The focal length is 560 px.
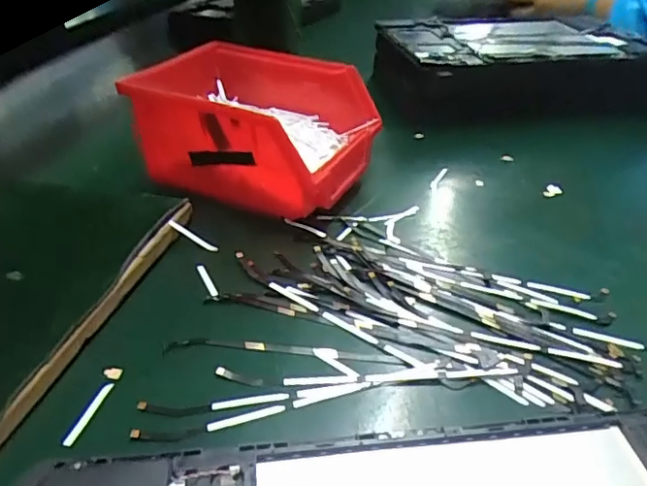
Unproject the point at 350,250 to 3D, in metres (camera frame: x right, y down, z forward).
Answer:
(0.016, 0.005, 0.329)

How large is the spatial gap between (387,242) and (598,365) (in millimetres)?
132

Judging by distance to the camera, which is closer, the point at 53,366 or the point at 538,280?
the point at 53,366

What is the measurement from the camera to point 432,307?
29.1 cm

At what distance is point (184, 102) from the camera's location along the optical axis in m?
0.333

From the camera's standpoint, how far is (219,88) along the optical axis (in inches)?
16.98

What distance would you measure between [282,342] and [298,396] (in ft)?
0.106

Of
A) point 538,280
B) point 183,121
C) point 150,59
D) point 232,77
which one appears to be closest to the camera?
point 538,280

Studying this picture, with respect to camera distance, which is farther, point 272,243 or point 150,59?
point 150,59

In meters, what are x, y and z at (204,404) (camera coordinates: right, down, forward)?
(-0.050, 0.068, 0.237)

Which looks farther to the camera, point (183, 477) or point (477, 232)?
point (477, 232)

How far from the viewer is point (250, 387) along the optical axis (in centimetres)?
24.5

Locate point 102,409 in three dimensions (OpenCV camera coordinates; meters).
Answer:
(-0.092, 0.069, 0.234)

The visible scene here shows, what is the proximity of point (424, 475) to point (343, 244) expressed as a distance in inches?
6.38

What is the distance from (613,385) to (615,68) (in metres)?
0.320

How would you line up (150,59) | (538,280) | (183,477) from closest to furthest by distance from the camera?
(183,477) → (538,280) → (150,59)

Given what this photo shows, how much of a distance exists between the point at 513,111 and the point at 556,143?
0.141 ft

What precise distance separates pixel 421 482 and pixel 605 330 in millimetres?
143

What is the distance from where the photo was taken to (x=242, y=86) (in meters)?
0.426

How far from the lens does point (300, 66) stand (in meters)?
0.392

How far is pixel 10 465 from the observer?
0.691 feet

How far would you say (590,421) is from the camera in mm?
204

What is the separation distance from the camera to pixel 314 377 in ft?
0.820
